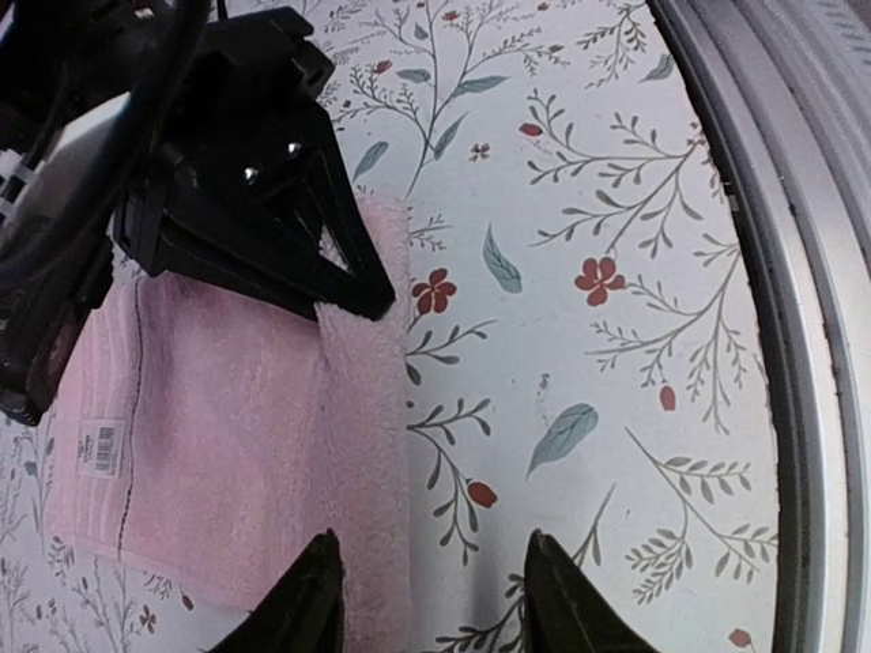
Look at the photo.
Q: A gripper sweeps horizontally across the image from the right edge to the left edge. Which does it pass first, the thick lip at (776, 94) or the white tag at (101, 441)?
A: the thick lip
Q: Trimming one side off the image so that the pink towel at (232, 429) stays in, which side goes, the right or left?
A: right
Q: If this photo were rotated 180 degrees, would the pink towel at (232, 429) end up right of centre?
A: yes
Q: If someone said the thick lip at (776, 94) is to the right of the white tag at (101, 441) in this photo, would they be wrong?
A: no
